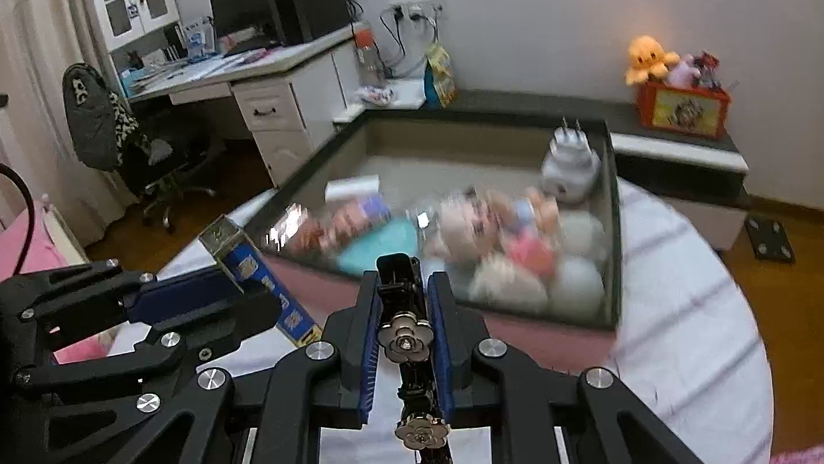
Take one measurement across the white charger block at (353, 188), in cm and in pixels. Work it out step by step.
True size ≈ 4.7 cm
Endpoints: (325, 192), (379, 185)
Size in pixels = √((379 − 325)² + (192 − 185)²) = 54 px
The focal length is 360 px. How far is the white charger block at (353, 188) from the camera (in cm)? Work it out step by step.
Depth = focal length × true size / size in pixels = 360 × 4.7 / 54 = 31.3 cm
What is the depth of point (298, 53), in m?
1.038
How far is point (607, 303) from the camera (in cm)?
15.9
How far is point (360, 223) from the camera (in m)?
0.251
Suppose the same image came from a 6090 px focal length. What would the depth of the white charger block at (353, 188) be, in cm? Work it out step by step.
Depth = focal length × true size / size in pixels = 6090 × 4.7 / 54 = 530.1 cm
